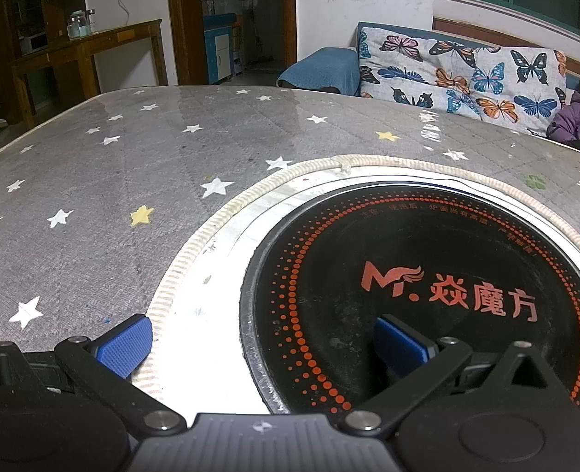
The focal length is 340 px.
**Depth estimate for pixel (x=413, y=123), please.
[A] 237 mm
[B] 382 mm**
B

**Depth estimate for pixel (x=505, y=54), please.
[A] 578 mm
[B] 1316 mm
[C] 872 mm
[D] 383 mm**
B

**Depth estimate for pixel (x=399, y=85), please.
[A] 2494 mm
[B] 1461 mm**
B

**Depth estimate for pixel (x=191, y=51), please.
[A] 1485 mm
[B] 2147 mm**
B

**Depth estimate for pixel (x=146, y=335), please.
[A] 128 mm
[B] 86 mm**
A

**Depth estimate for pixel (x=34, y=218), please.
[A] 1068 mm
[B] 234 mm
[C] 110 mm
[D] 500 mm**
B

